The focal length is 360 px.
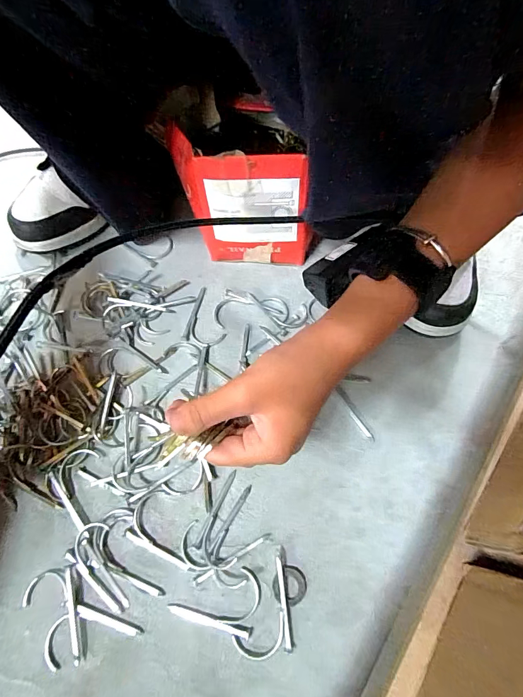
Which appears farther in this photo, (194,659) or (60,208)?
(60,208)

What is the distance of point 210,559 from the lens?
290 millimetres

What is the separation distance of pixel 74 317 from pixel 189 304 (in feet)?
0.40

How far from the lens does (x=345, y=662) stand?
26.4cm

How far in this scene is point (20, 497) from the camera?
0.32 m

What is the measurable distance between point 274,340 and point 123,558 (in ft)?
0.76

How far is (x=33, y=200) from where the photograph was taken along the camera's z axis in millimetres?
400

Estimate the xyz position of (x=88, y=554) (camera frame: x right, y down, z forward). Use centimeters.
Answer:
(-14.0, 16.6, 29.5)

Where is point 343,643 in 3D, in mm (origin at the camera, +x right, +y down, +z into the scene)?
(61, 218, 269)

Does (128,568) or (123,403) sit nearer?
(128,568)

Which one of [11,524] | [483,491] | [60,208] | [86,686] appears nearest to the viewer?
[483,491]

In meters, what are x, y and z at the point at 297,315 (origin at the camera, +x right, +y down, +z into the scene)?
(0.037, -0.035, 0.382)

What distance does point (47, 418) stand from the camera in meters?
0.34

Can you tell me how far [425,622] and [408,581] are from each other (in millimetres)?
112

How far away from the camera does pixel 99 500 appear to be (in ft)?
1.04

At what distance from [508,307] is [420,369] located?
121 mm

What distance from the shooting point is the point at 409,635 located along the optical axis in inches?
7.34

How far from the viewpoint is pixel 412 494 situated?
12.06 inches

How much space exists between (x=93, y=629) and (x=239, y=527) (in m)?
0.13

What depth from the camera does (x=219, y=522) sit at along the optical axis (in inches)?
12.00

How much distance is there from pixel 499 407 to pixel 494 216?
188mm

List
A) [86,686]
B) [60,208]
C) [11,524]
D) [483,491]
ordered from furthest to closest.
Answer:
[60,208] → [11,524] → [86,686] → [483,491]

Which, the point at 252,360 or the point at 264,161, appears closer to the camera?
the point at 264,161
